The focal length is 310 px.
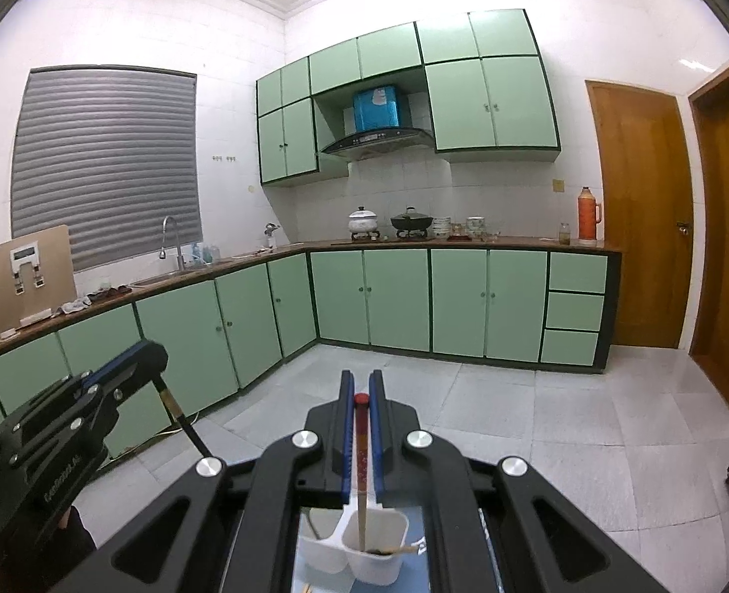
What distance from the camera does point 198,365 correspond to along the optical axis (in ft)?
4.802

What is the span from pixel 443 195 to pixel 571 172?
1.026m

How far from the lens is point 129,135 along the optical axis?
1.367 meters

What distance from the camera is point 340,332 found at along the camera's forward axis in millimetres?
2361

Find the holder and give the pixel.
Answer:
(380, 569)

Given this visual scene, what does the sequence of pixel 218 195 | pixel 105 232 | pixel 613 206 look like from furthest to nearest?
pixel 218 195, pixel 613 206, pixel 105 232

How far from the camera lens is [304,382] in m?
1.871

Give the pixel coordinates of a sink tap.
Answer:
(180, 260)

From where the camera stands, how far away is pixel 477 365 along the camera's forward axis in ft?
6.140

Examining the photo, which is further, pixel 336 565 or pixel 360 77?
pixel 360 77

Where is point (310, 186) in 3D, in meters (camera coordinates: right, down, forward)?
(-0.511, -1.053, 2.762)

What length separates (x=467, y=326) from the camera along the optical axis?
185.7 centimetres

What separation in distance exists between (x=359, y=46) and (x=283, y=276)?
181.9cm

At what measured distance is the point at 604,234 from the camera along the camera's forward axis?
5.572 ft

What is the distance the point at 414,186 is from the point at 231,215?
147.9cm

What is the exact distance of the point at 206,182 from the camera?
200.1cm

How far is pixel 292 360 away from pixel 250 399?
556 millimetres

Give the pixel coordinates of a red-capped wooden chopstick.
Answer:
(361, 469)

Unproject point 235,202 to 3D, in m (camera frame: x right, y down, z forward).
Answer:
(-1.049, -0.775, 2.276)

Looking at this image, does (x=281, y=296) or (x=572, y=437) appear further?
(x=281, y=296)
